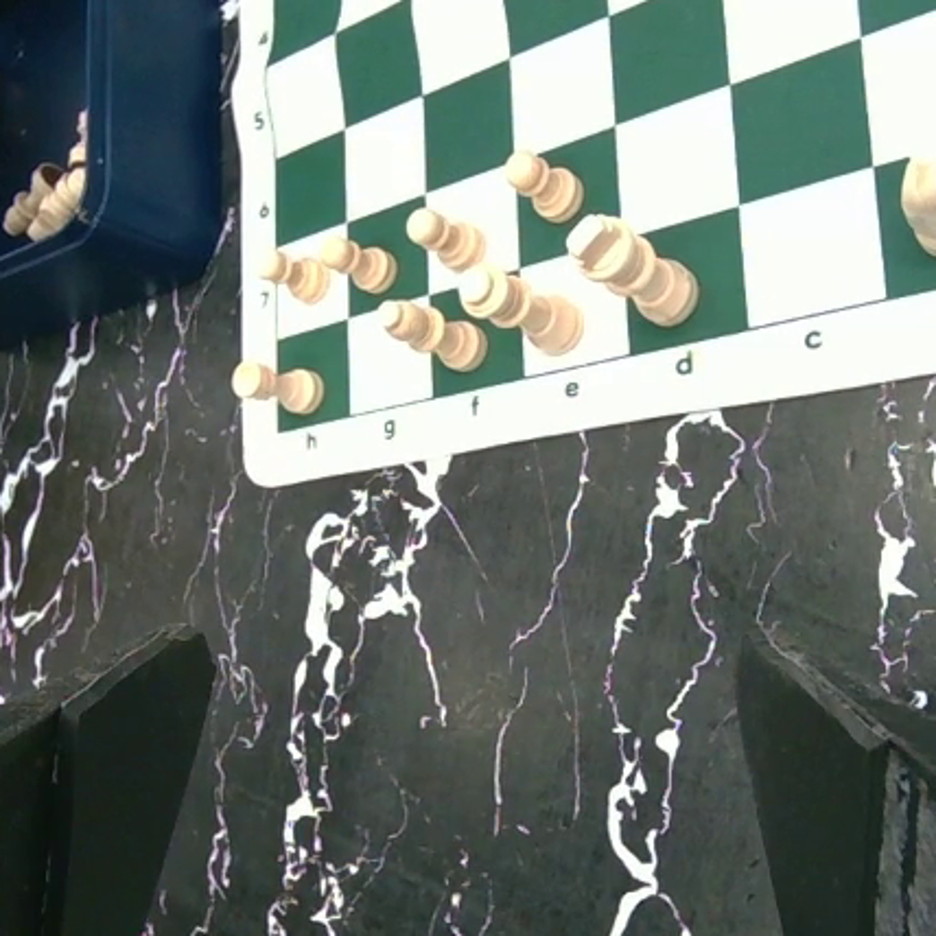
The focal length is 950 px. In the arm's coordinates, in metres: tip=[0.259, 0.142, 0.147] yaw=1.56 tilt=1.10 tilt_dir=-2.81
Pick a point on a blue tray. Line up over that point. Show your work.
Blue tray: at (117, 60)
Spot straight below the gripper: (754, 647)
Error right in the image ≈ -0.215 m
Error up in the image ≈ 0.223 m
Image right, in the arm's axes = (cos(yaw), sin(yaw)) = (cos(1.56), sin(1.56)) = (0.011, 1.000)
Image up, in the arm's axes = (-sin(yaw), cos(yaw)) = (-1.000, 0.011)
Move = error right × image right + error up × image up = -0.215 × (0.011, 1.000) + 0.223 × (-1.000, 0.011) = (-0.225, -0.213) m
New position = tip + move = (0.259, 0.142) + (-0.225, -0.213) = (0.034, -0.071) m
Length of the move = √((-0.225)² + (-0.213)²) = 0.310 m
Already lined up (within 0.02 m)? 0.310 ≥ 0.02, so no
